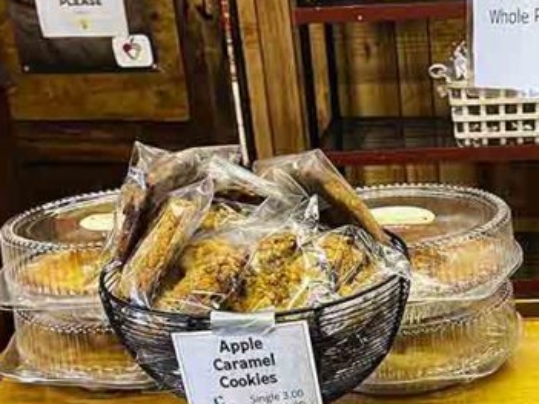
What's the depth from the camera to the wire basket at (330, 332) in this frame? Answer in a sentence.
The camera sees the wire basket at (330, 332) at a depth of 138.8 cm.
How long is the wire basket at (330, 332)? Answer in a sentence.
At full length, the wire basket at (330, 332) measures close to 24.1 cm.
